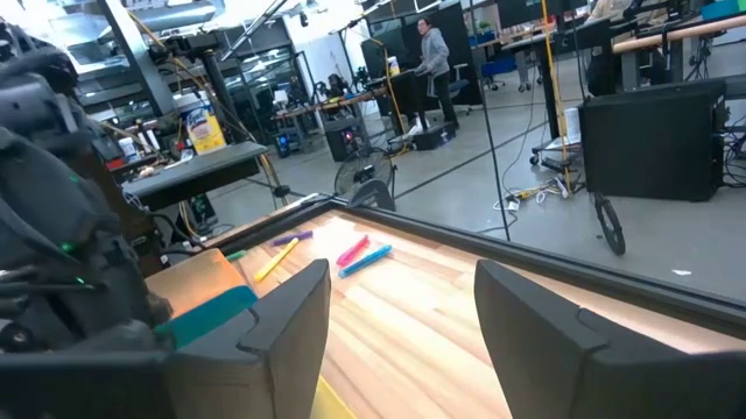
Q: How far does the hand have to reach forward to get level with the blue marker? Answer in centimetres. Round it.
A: roughly 40 centimeters
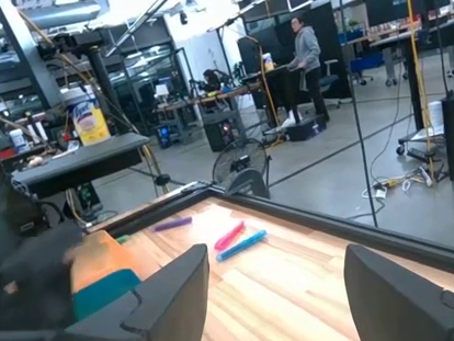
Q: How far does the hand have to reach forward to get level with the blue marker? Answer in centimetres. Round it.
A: roughly 40 centimeters
